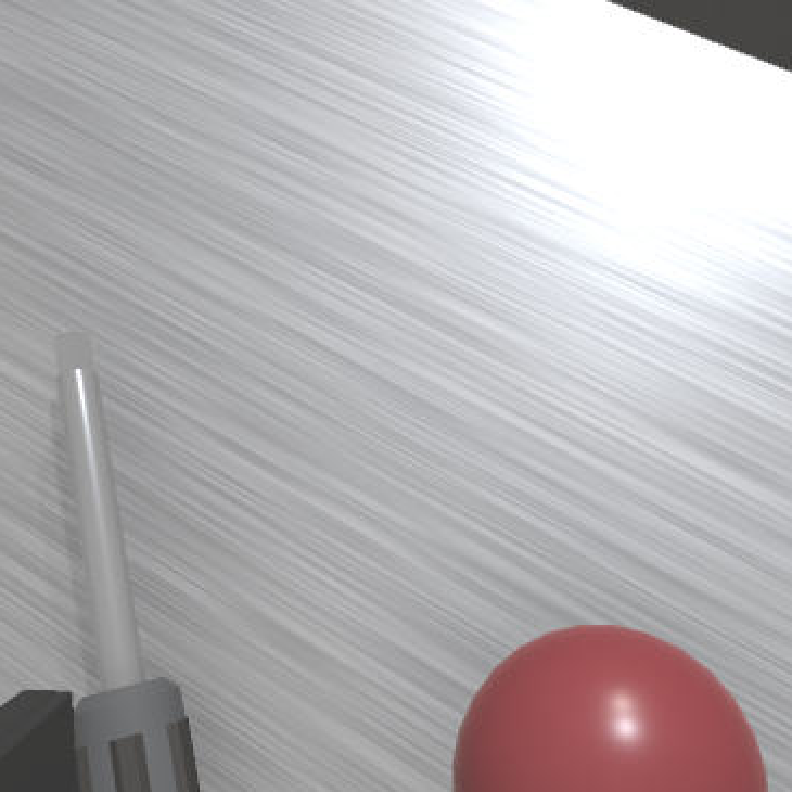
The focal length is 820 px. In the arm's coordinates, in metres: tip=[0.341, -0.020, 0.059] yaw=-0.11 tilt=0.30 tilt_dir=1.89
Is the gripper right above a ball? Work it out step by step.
Ball: at (606, 743)
Spot straight below the gripper: (472, 713)
Error right in the picture ~ 0.022 m
Error up in the picture ~ -0.002 m
Picture right, in the arm's axes = (cos(yaw), sin(yaw)) = (cos(-0.11), sin(-0.11)) = (0.994, -0.110)
Picture up, in the arm's axes = (-sin(yaw), cos(yaw)) = (0.110, 0.994)
Move = error right * picture right + error up * picture up = 0.022 * (0.994, -0.110) + (-0.002) * (0.110, 0.994) = (0.022, -0.004) m
Goal = tip + move = (0.341, -0.020) + (0.022, -0.004) = (0.363, -0.024) m
Length of the move = sqrt(0.022**2 + (-0.004)**2) = 0.022 m
Lined up (within 0.02 m)? 0.022 >= 0.02, so no
